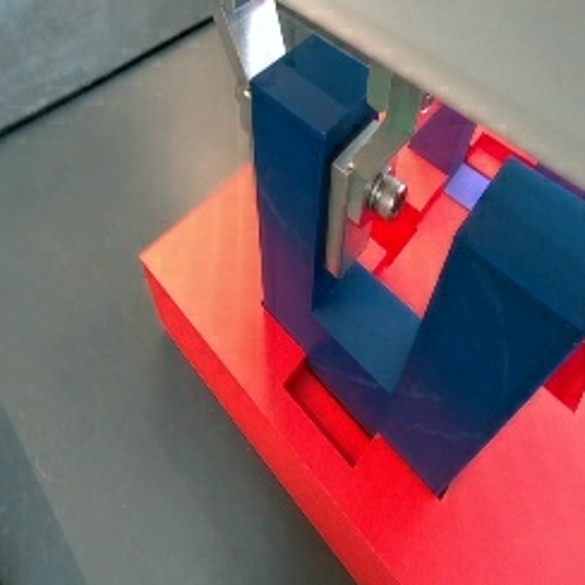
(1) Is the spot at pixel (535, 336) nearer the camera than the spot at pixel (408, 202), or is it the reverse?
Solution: spot at pixel (535, 336)
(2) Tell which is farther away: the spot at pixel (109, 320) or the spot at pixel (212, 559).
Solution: spot at pixel (109, 320)
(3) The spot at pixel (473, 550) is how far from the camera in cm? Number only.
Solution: 14.0
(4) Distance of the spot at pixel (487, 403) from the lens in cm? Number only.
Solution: 10.8
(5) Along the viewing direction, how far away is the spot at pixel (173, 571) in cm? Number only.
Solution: 17.9
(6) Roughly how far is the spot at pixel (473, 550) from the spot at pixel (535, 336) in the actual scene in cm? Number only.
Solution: 8.5
